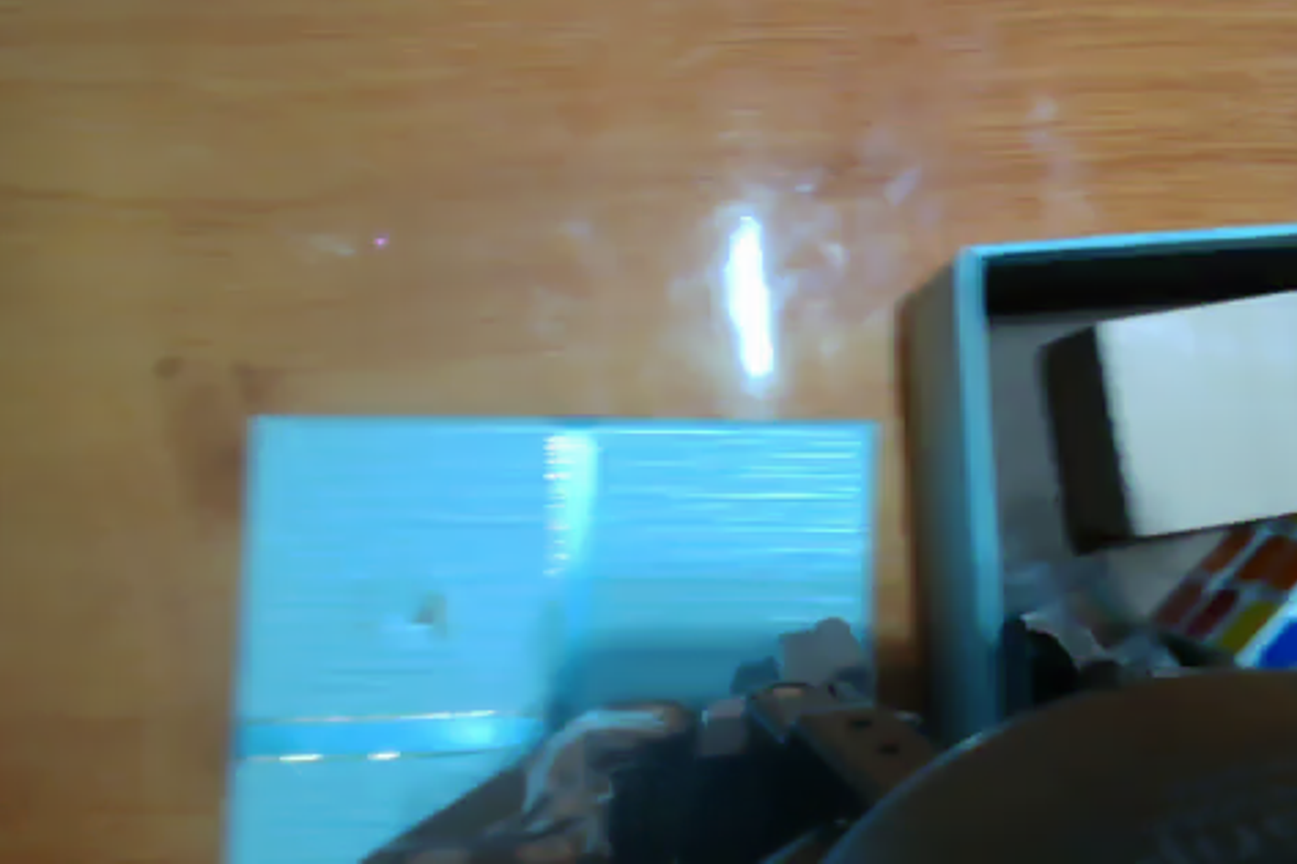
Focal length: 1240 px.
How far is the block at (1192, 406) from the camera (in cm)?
25.1
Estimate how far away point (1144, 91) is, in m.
0.33
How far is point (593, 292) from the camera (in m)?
0.33
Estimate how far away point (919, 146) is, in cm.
33.1
